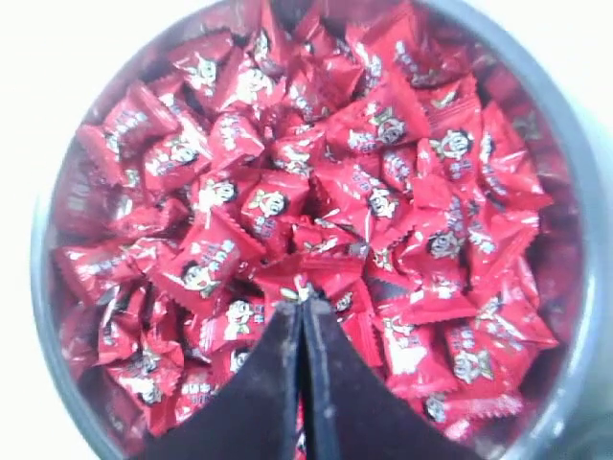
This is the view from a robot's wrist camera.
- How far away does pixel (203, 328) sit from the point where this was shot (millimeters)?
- Estimated at 212 mm.
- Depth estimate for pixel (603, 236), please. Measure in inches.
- About 6.4 in from the camera.
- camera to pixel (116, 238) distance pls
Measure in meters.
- Its depth is about 0.228 m.
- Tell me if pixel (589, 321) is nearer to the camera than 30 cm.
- yes
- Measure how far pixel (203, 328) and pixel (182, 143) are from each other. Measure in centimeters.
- About 8.3 cm.
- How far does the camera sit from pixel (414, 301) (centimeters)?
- I'd estimate 19.5 cm.
